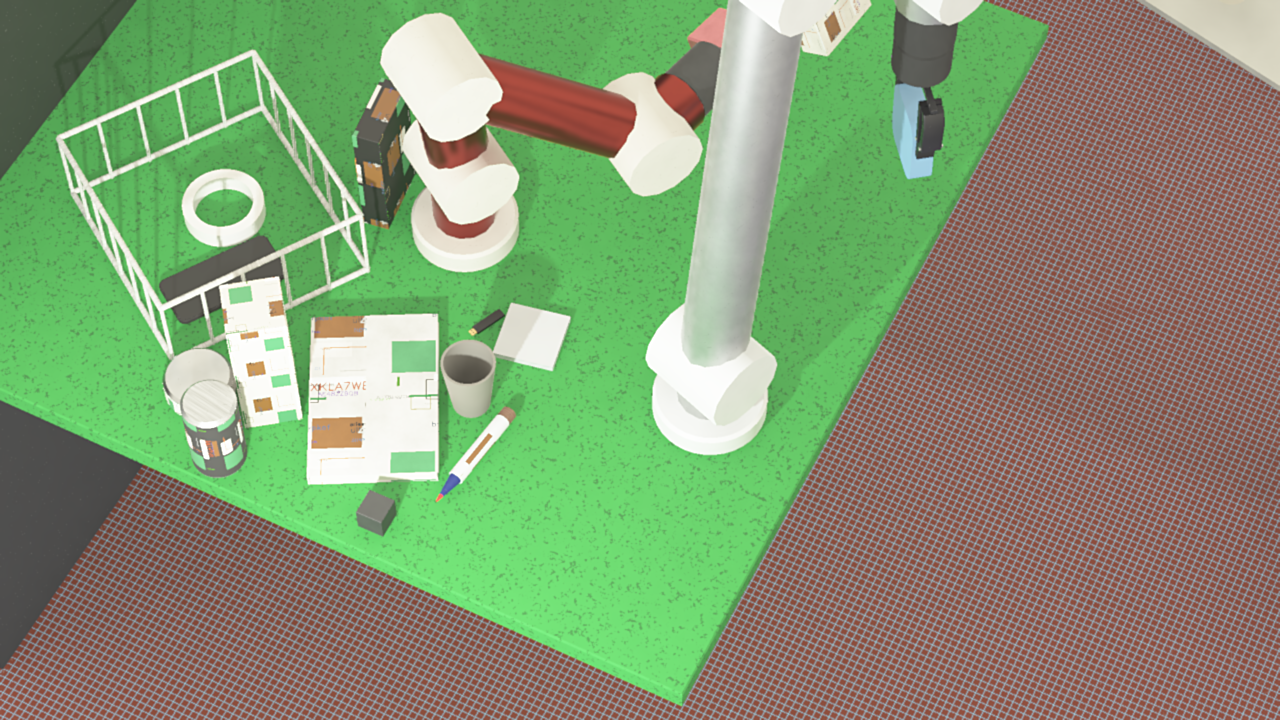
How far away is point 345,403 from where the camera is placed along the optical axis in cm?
364.4

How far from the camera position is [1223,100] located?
197.54 inches

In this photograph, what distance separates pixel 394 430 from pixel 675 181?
0.454m

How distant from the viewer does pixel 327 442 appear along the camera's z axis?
3.614 meters

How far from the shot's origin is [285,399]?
3611 millimetres

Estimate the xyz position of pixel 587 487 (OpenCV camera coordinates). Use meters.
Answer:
(-0.062, 0.151, 3.603)

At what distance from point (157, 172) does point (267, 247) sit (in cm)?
19.2

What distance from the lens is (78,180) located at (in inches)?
147.06

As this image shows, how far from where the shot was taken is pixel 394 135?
3.711 meters

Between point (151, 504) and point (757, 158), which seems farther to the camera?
point (151, 504)

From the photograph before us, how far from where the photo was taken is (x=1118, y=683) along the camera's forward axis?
4.437 meters

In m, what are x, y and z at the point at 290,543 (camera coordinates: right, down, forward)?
(-0.524, 0.275, 4.563)

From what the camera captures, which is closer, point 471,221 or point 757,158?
point 757,158

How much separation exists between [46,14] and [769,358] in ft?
3.336

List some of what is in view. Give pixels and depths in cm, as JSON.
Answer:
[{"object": "cube", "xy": [376, 513], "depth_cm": 354.5}, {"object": "box", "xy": [260, 351], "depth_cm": 351.7}]

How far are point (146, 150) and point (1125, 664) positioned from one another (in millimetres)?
1630

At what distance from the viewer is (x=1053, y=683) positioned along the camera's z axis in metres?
4.437
